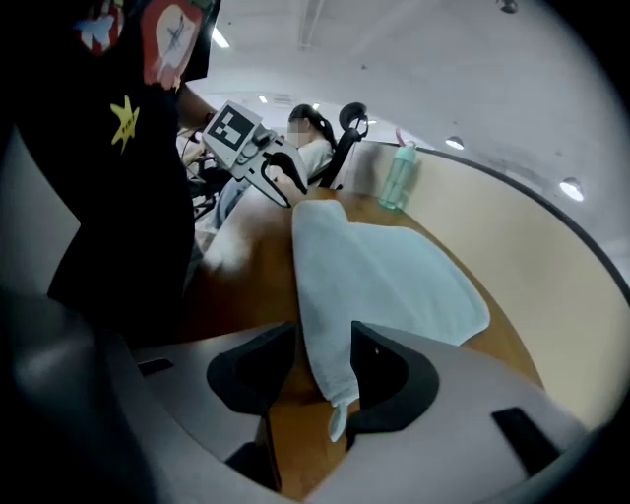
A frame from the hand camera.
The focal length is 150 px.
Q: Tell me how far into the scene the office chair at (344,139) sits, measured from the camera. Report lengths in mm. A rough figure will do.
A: 533 mm
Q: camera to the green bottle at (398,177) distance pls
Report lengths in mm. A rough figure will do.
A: 507 mm
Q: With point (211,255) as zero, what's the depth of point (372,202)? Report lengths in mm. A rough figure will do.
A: 382 mm
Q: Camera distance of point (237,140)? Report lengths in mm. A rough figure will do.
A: 169 mm
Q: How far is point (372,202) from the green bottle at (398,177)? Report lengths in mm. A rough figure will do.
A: 141 mm
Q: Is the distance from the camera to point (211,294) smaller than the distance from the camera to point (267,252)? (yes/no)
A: yes
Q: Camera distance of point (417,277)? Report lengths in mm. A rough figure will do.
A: 239 mm
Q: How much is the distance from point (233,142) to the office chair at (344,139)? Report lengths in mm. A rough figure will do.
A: 528 mm
